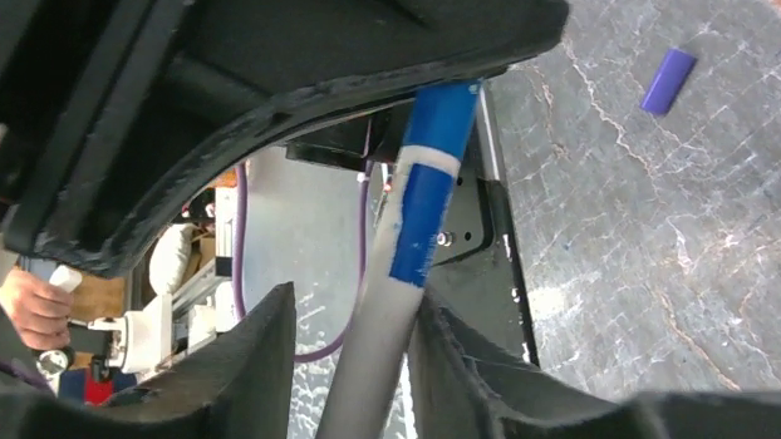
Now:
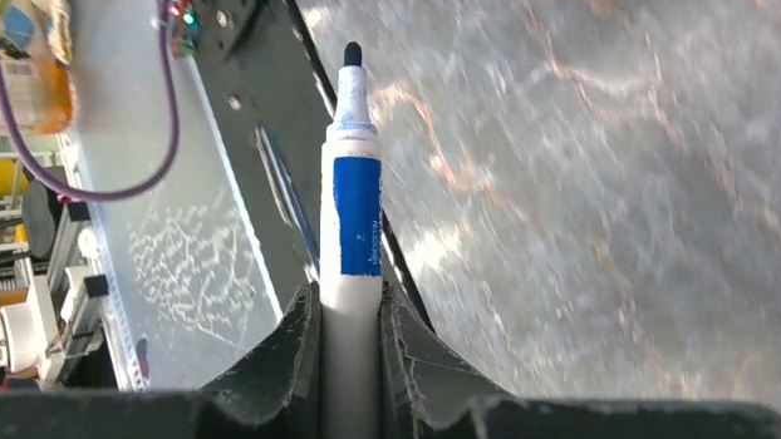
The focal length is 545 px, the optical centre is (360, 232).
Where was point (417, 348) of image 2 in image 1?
on the gripper
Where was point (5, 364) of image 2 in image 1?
[120, 366]
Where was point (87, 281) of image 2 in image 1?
[217, 336]
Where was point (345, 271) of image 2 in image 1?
moved
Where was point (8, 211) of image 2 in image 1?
hidden
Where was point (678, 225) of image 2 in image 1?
out of view
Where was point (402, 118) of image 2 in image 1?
out of view
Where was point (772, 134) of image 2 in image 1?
out of view
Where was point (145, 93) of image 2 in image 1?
[326, 218]
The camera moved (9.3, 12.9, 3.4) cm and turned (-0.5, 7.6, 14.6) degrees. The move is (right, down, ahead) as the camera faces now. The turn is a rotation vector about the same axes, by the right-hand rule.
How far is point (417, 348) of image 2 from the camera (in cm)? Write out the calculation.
Match in image 1: it moves with the camera, so can't triangulate
Depth ~ 9.7 cm
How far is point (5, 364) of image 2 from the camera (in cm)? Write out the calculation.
Match in image 1: (120, 366)
Lens distortion: small
Without the rotation = (120, 366) rotated by (0.5, -7.6, -14.6) degrees = (75, 439)
Disparity in y = 439 - 364 = 75 px
Pixels from centre = 439 - 232 = 207 px
Depth = (focal length * move down - pixels from centre * move ahead) / disparity = (545 * 12.9 - 207 * 3.4) / 75 = (7030.5 - 703.8) / 75 = 6326.7 / 75 = 84.4 cm
